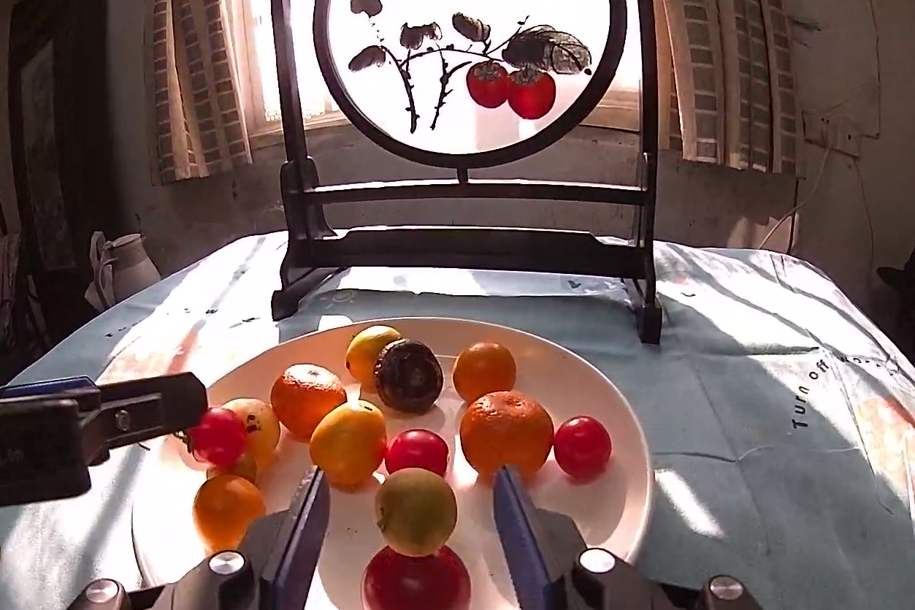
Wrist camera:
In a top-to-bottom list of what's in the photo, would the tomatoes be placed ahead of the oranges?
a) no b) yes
a) no
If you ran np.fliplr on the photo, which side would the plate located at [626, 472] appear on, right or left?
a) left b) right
a) left
